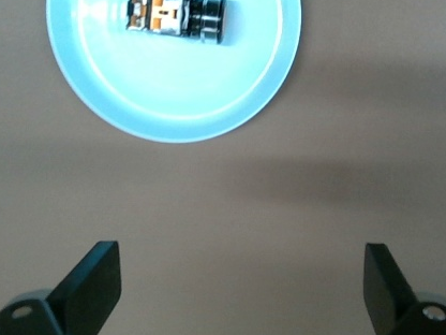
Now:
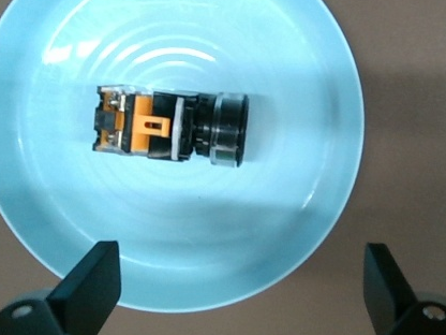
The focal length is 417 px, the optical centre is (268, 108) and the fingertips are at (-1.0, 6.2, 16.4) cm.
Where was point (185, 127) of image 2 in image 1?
[184, 13]
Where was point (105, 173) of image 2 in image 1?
[131, 50]
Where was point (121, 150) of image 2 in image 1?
[144, 29]
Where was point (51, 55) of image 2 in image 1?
out of view
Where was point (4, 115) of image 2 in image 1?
[65, 12]
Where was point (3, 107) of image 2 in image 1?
[64, 7]
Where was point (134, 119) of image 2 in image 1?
[152, 9]
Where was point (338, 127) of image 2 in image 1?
[284, 23]
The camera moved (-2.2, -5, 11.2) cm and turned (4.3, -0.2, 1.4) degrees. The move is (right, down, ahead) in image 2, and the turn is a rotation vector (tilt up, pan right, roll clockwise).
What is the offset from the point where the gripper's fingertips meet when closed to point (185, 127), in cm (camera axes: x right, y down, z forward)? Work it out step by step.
In image 1: (184, 13)
Lens distortion: small
Corrected for the turn = (184, 13) rotated by (-4.3, 0.2, -1.4) degrees = (185, 47)
Shift in y = 47 - 127 = -80 px
Pixels from centre = 47 - 108 = -61 px
Depth = (focal length * move down - pixels from centre * move ahead) / shift = (417 * (-5) - (-61) * 11.2) / (-80) = (-2085 - (-683.2)) / (-80) = -1401.8 / (-80) = 17.5 cm
Right of the camera = (x - centre x) * depth / focal length = (185 - 268) * 17.5 / 417 = -3.5 cm
Down from the camera = (y - centre y) * depth / focal length = (127 - 108) * 17.5 / 417 = 0.8 cm
Offset = (right, down, depth) - fingertips = (-3.5, 0.8, 17.5) - (-1.0, 6.2, 16.4) = (-2.5, -5.4, 1.1) cm
Would the fingertips close on that exact spot? no
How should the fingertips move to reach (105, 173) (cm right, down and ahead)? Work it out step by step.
In image 1: (131, 50)
Lens distortion: small
Corrected for the turn = (131, 50) rotated by (-4.3, 0.2, -1.4) degrees = (133, 85)
Shift in y = 85 - 173 = -88 px
Pixels from centre = 85 - 108 = -23 px
Depth = (focal length * move down - pixels from centre * move ahead) / shift = (417 * (-5) - (-23) * 11.2) / (-88) = (-2085 - (-257.6)) / (-88) = -1827.4 / (-88) = 20.8 cm
Right of the camera = (x - centre x) * depth / focal length = (105 - 268) * 20.8 / 417 = -8.1 cm
Down from the camera = (y - centre y) * depth / focal length = (173 - 108) * 20.8 / 417 = 3.2 cm
Offset = (right, down, depth) - fingertips = (-8.1, 3.2, 20.8) - (-1.0, 6.2, 16.4) = (-7.1, -3.0, 4.4) cm
Would the fingertips close on that exact spot? no
